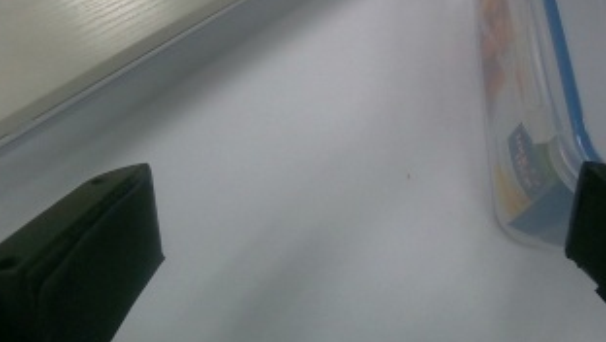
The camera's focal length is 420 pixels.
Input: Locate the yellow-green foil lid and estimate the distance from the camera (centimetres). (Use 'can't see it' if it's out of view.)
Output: can't see it
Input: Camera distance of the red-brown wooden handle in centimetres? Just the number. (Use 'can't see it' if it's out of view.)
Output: can't see it
Input: Locate the box with one point. (Use 'can't see it' if it's out of view.)
Output: (589,63)
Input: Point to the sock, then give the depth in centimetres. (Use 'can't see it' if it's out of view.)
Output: can't see it
